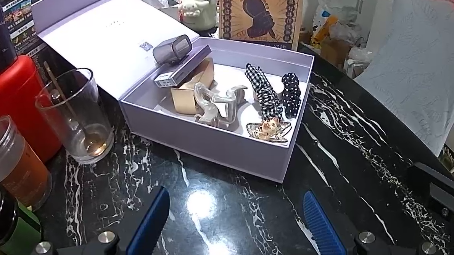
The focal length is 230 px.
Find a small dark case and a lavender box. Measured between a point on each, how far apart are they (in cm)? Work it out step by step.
Small dark case: at (172, 48), depth ≈ 31.1 cm
Lavender box: at (235, 152), depth ≈ 25.5 cm
Gap in the image plane ≈ 16.6 cm
Depth gap = 31.1 - 25.5 = 5.6 cm
Distance = √(gap in the image plane² + depth gap²) = √(16.6² + 5.6²) = 17.5 cm
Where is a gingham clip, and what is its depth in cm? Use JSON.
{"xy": [266, 91], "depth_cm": 30.9}
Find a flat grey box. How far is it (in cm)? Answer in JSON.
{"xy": [183, 69], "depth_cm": 31.8}
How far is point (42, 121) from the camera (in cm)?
24.8
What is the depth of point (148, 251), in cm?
7.9
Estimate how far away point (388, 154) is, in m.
0.28
